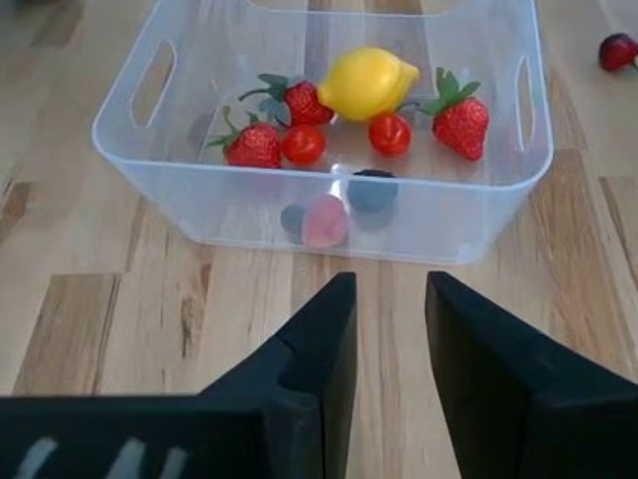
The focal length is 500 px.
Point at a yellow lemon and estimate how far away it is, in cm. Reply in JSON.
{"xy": [363, 90], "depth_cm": 27.7}
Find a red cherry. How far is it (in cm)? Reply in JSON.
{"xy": [620, 47], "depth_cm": 32.8}
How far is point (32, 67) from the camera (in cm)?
35.6
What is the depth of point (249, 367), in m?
0.066
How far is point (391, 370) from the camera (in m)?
0.235
